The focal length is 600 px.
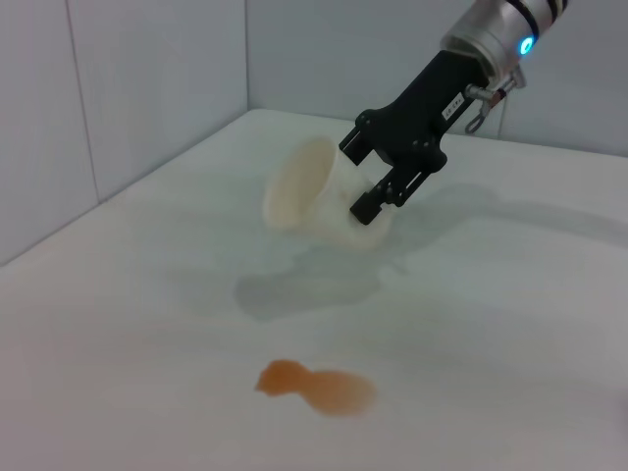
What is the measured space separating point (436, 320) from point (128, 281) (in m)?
0.265

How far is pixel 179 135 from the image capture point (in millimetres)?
777

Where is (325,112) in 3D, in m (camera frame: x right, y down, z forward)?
(0.028, -0.197, 0.938)

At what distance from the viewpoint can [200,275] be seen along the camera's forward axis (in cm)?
53.5

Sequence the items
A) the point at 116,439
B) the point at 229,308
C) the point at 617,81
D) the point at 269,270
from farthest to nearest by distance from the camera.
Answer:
the point at 617,81, the point at 269,270, the point at 229,308, the point at 116,439

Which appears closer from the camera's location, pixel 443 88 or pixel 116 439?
pixel 116 439

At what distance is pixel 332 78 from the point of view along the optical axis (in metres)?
0.904

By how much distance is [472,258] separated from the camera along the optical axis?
58.0cm

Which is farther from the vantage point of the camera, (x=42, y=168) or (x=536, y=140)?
(x=536, y=140)

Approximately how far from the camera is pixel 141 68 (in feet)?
2.206

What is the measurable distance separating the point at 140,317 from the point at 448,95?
0.296m

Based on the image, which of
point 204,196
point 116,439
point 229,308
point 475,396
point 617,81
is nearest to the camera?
point 116,439

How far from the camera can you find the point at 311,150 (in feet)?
1.494

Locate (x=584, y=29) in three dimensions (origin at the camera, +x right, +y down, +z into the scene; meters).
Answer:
(0.355, -0.267, 0.774)

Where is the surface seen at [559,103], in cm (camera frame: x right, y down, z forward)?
(34.7, -18.5, 83.1)

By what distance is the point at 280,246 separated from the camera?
585 mm

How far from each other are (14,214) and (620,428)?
50.7cm

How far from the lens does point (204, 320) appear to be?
0.478 meters

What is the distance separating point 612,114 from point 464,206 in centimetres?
30.0

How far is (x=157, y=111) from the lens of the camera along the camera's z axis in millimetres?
720

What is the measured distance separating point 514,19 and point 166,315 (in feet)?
1.144

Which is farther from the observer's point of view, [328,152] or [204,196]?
[204,196]

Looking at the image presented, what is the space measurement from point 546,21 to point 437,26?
1.290 ft
